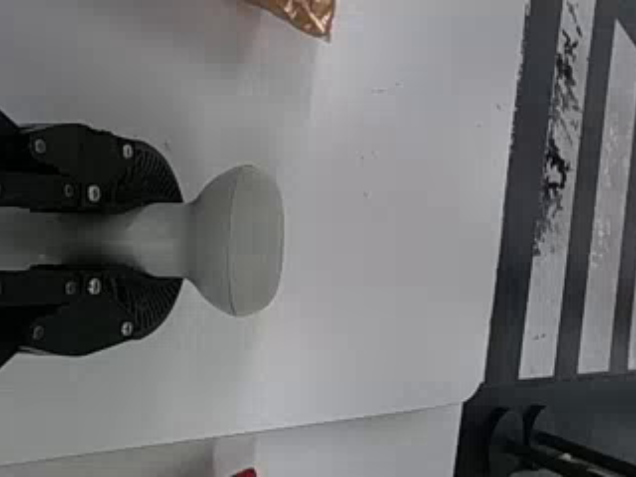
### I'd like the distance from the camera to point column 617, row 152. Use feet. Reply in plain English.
About 9.3 feet.

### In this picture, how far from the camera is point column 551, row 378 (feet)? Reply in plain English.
It's roughly 7.7 feet from the lens.

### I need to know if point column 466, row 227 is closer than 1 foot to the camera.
no

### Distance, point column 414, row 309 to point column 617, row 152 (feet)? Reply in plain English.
Around 10.3 feet, point to point.

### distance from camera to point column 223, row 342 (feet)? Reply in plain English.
Around 0.9 feet.

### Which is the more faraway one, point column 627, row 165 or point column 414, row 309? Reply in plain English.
Point column 627, row 165, I'd say.

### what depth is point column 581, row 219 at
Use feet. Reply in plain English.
It's roughly 8.2 feet from the lens.

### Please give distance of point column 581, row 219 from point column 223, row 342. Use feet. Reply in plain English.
approx 9.0 feet

